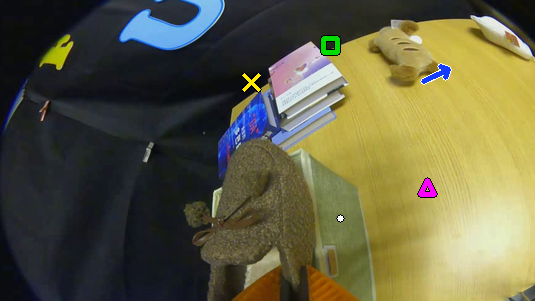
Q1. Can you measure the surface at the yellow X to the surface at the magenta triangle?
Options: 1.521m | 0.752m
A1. 0.752m

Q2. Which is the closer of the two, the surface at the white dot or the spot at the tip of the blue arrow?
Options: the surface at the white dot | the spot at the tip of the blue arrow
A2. the surface at the white dot

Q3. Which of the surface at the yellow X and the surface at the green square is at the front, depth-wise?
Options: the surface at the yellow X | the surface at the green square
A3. the surface at the green square

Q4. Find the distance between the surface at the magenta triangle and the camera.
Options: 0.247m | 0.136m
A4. 0.247m

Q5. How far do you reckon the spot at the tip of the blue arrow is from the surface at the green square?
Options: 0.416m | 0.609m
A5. 0.416m

